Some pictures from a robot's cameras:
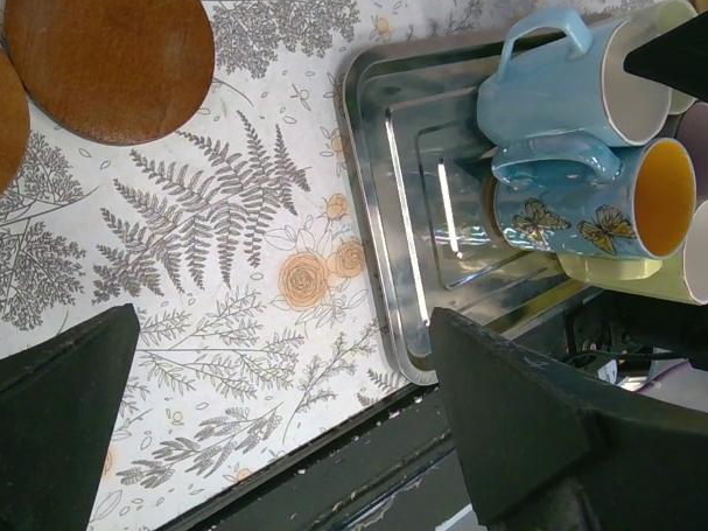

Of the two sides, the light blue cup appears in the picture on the right.
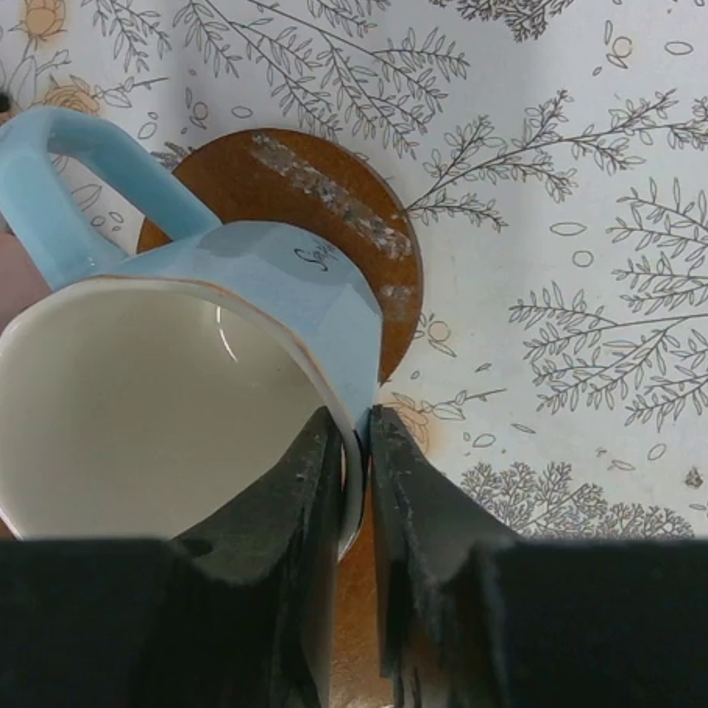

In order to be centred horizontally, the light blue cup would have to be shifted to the right.
